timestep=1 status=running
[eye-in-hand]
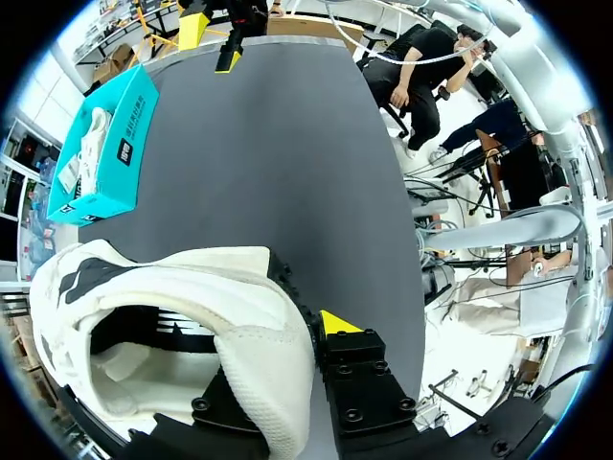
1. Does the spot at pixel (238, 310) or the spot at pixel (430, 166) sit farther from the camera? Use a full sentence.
Comparing the spot at pixel (430, 166) and the spot at pixel (238, 310), the more distant object is the spot at pixel (430, 166).
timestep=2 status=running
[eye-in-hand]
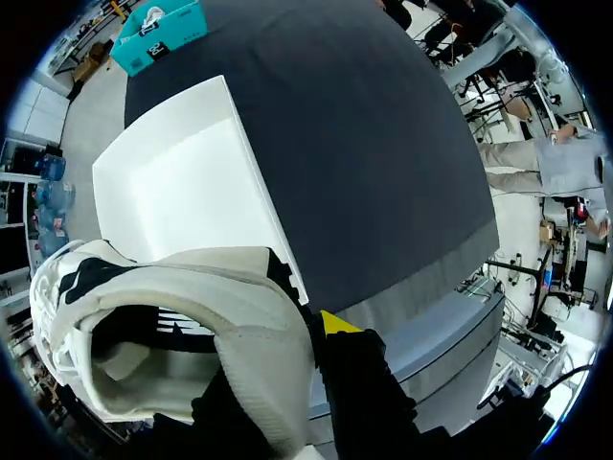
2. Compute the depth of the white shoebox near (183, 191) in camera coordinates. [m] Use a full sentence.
The estimated depth of the white shoebox near (183, 191) from the camera is 0.364 meters.
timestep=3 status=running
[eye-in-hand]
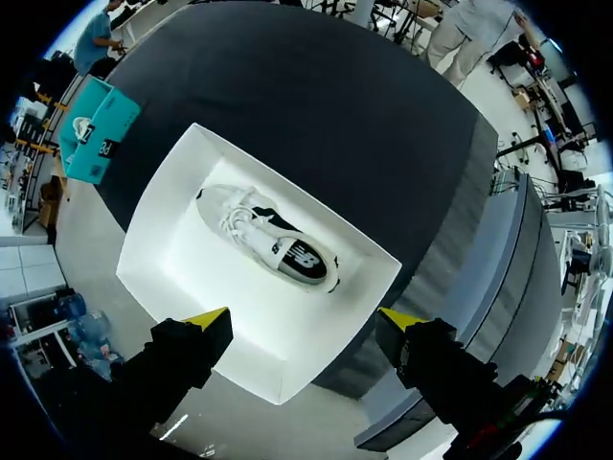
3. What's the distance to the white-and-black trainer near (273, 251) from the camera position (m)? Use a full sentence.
From the viewpoint of this photo, the white-and-black trainer near (273, 251) is 0.285 meters away.
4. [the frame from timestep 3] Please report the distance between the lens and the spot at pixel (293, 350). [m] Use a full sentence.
The distance from the camera to the spot at pixel (293, 350) is 0.386 meters.
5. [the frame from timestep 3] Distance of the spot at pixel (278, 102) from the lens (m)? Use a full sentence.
The camera depth at the spot at pixel (278, 102) is 0.391 meters.
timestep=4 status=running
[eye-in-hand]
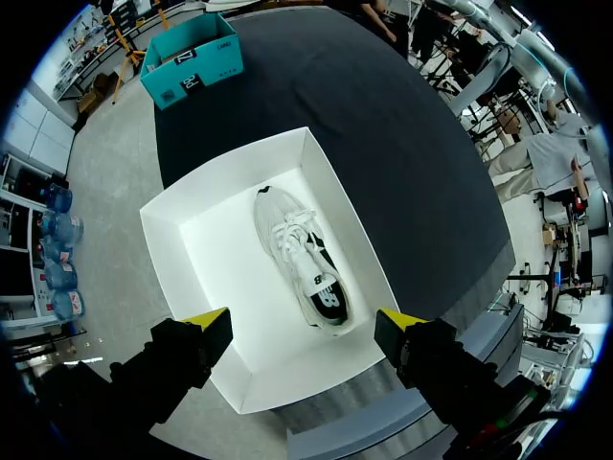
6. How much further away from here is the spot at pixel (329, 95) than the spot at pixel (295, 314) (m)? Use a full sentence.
The extra depth of the spot at pixel (329, 95) over the spot at pixel (295, 314) is 0.079 meters.
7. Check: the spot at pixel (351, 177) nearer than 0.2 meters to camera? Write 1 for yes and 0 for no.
0
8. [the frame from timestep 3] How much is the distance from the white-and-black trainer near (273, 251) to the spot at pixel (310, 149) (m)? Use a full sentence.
The actual distance between the white-and-black trainer near (273, 251) and the spot at pixel (310, 149) is close to 0.233 meters.
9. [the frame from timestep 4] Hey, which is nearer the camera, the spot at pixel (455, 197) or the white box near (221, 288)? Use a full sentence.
Of the spot at pixel (455, 197) and the white box near (221, 288), the one in front from the camera's view is the white box near (221, 288).
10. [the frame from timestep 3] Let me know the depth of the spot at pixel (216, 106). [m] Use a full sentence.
By my estimate, the spot at pixel (216, 106) is 0.387 meters from the camera.
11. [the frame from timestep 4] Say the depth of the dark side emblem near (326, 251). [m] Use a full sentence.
The depth of the dark side emblem near (326, 251) is 0.349 meters.
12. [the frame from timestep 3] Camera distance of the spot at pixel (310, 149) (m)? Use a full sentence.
The distance between the lens and the spot at pixel (310, 149) is 0.392 meters.
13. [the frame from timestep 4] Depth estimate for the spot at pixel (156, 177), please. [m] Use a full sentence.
Measured from the camera, the spot at pixel (156, 177) is 1.150 meters away.
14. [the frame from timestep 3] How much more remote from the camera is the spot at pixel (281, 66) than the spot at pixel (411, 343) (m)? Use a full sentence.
The difference in camera distance, the spot at pixel (281, 66) minus the spot at pixel (411, 343), is 0.324 meters.
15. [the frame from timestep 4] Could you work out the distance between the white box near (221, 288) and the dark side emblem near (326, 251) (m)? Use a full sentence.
The direct distance between the white box near (221, 288) and the dark side emblem near (326, 251) works out to 0.222 meters.
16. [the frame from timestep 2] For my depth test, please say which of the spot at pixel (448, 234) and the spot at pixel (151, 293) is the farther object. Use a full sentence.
Comparing how far the spot at pixel (448, 234) and the spot at pixel (151, 293) are from the camera, the farther is the spot at pixel (448, 234).
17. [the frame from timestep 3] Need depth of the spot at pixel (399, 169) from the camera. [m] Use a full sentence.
The z-distance from the camera to the spot at pixel (399, 169) is 0.397 meters.
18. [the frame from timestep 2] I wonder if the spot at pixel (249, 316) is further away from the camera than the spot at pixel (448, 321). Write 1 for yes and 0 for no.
0
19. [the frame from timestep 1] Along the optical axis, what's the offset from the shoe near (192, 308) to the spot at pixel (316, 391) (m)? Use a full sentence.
The spot at pixel (316, 391) is more remote from the camera than the shoe near (192, 308) by 0.309 meters.
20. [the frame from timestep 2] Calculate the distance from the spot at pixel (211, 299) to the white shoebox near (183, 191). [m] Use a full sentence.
A straight line from the spot at pixel (211, 299) to the white shoebox near (183, 191) would be 0.383 meters long.
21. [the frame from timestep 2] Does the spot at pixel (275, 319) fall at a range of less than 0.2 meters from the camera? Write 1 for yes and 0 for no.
1
